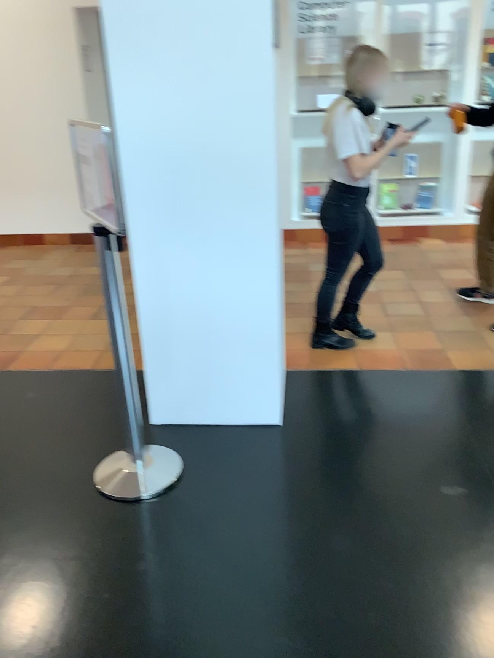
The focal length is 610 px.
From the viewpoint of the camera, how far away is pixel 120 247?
215 centimetres

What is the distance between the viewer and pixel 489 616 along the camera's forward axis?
179 cm

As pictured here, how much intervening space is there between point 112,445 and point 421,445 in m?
1.35

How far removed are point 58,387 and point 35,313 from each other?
1261mm

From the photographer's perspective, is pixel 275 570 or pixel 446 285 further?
pixel 446 285

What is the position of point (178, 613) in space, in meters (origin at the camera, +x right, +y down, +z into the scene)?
(-0.21, 0.85, 1.83)

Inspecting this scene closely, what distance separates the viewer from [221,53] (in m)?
2.19

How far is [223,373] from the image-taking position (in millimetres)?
2705

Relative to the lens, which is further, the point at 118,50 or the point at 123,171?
the point at 123,171

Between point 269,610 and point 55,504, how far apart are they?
3.16 feet

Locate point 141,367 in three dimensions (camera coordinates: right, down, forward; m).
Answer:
(-0.46, 0.17, 2.64)

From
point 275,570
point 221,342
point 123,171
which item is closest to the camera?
point 275,570

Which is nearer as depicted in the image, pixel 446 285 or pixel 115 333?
pixel 115 333

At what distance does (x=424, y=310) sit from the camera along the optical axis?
403 centimetres

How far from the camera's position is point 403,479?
94.4 inches

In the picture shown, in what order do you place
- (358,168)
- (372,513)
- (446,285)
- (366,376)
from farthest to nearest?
(446,285) → (366,376) → (358,168) → (372,513)

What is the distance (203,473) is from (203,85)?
1.52 m

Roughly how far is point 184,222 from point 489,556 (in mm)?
1648

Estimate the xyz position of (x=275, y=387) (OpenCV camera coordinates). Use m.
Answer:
(0.13, 0.27, 2.75)

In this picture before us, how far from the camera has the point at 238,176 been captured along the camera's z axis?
236 centimetres

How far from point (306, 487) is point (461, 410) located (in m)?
0.94

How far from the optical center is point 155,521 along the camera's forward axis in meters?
2.22

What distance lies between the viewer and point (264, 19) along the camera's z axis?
2143mm
